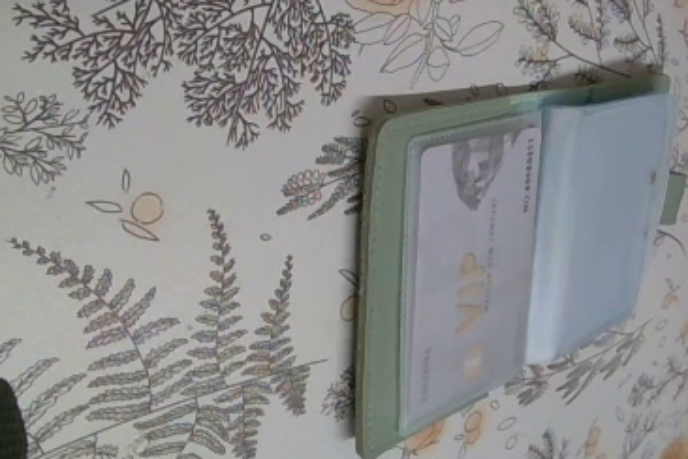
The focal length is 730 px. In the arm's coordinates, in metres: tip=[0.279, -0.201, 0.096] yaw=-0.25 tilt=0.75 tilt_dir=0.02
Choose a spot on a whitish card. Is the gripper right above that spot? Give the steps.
Whitish card: pixel (476, 256)
Where the gripper would land: (107, 232)
Offset right in the picture ~ 0.109 m
Offset up in the picture ~ -0.036 m
Picture right, in the arm's axes = (cos(yaw), sin(yaw)) = (cos(-0.25), sin(-0.25)) = (0.969, -0.247)
Picture up, in the arm's axes = (-sin(yaw), cos(yaw)) = (0.247, 0.969)
Move = offset right * picture right + offset up * picture up = 0.109 * (0.969, -0.247) + (-0.036) * (0.247, 0.969) = (0.097, -0.062) m
Target = tip + move = (0.279, -0.201) + (0.097, -0.062) = (0.376, -0.263) m
Distance to move = sqrt(0.097**2 + (-0.062)**2) = 0.115 m
Lined up (within 0.02 m)? 0.115 >= 0.02, so no
